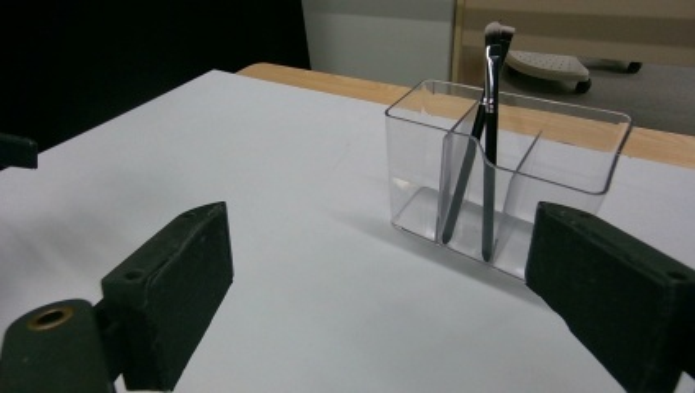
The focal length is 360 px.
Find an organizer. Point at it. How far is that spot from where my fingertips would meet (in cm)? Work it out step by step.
Where the fingertips would meet: pixel (374, 223), depth ≈ 11.2 cm
Organizer: pixel (561, 140), depth ≈ 22.3 cm
Ahead = object depth − fingertip depth = 22.3 − 11.2 = 11.1 cm
Right of the fingertips ≈ 12.7 cm
Down from the fingertips ≈ -4.4 cm
Distance = √(ahead² + right² + down²) = √(11.1² + 12.7² + (-4.4)²) = 17.4 cm
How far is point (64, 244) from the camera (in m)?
0.316
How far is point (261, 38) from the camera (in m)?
1.423
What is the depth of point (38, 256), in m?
0.308
